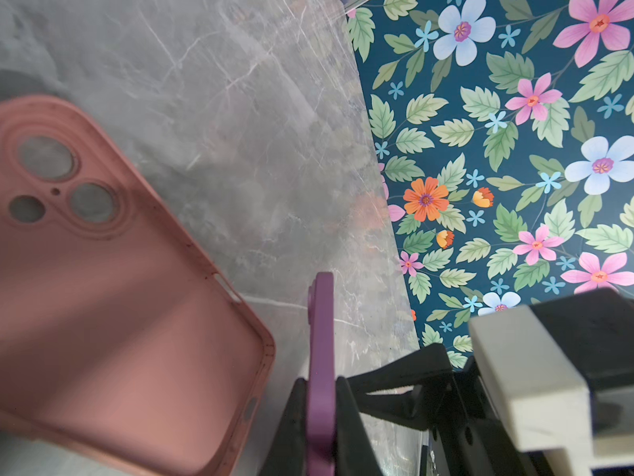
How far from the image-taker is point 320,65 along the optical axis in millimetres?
318

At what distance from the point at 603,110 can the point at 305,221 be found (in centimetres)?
49.9

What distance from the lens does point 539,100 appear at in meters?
0.419

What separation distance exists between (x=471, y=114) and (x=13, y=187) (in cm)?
55.9

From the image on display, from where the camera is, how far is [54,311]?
0.289 ft

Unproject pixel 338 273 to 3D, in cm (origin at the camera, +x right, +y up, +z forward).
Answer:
(2.2, -3.5, 27.9)

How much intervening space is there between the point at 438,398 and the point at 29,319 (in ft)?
0.631

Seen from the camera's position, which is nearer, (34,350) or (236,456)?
(34,350)

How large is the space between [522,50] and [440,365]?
0.490m

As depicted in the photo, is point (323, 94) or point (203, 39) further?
point (323, 94)

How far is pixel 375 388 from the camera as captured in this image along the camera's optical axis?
0.160 metres

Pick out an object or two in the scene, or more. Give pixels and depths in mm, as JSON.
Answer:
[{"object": "pink phone case", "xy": [93, 288], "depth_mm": 98}]

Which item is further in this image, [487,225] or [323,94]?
[487,225]

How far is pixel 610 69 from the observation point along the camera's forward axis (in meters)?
0.375

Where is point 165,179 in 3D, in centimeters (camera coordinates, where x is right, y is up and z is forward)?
(-7.2, 2.6, 12.8)

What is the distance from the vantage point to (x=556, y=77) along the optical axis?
40.2 cm

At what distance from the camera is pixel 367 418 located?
11.65 inches

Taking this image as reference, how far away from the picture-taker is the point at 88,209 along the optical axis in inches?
3.98
